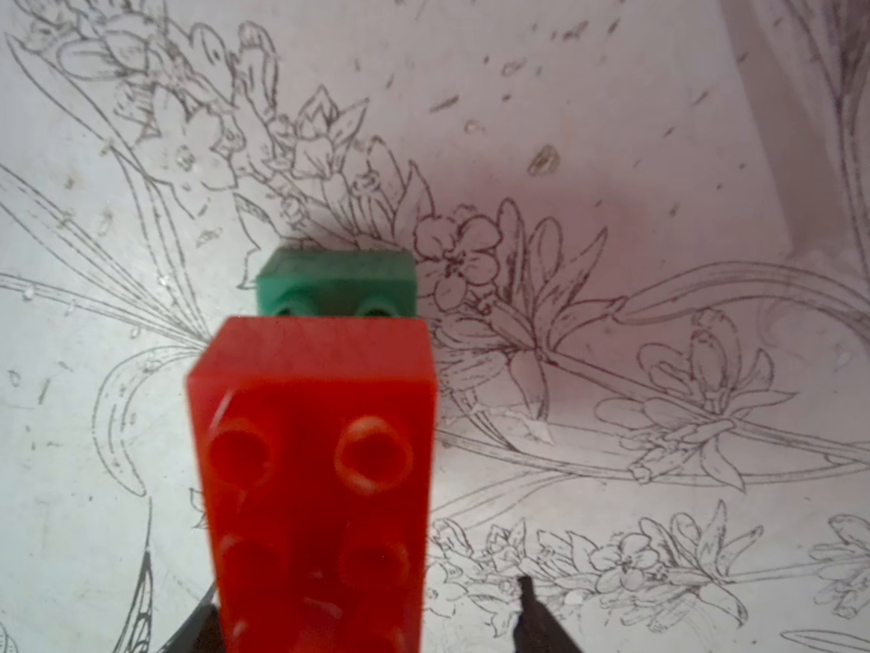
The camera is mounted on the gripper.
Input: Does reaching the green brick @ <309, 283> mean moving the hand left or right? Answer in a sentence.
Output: In this image, the green brick @ <309, 283> sits on the gripper's left.
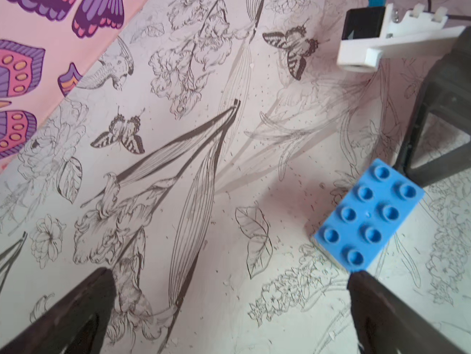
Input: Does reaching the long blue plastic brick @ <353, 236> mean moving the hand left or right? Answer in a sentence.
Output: In this image, the long blue plastic brick @ <353, 236> sits on the gripper's right.
